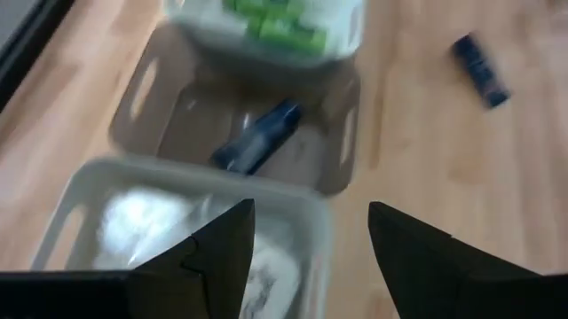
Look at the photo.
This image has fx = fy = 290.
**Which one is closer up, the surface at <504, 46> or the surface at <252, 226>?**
the surface at <252, 226>

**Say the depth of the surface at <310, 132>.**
0.331 metres

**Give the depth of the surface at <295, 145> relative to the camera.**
0.323 metres

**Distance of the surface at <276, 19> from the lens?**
0.346 metres

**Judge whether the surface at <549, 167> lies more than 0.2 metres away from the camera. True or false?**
true

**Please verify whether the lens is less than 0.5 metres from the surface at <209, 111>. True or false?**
true

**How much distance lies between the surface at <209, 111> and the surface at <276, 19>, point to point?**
0.139 metres

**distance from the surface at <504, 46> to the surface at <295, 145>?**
0.366 metres

